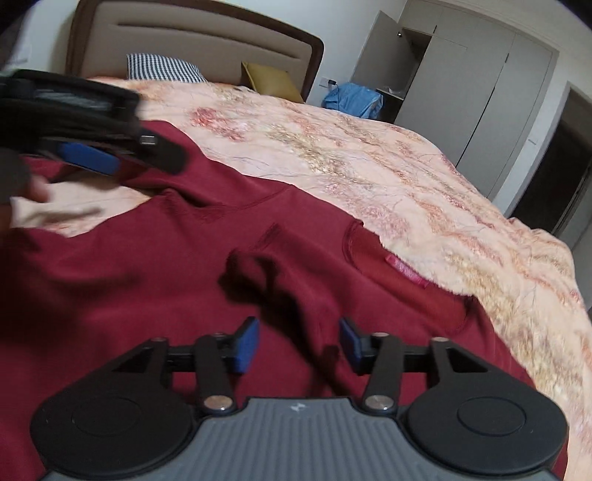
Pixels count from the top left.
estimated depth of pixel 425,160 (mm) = 1181
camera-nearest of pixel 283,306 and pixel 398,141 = pixel 283,306
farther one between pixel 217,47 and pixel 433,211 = pixel 217,47
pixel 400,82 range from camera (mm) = 2788
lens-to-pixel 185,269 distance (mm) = 194
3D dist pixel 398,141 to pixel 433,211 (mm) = 847
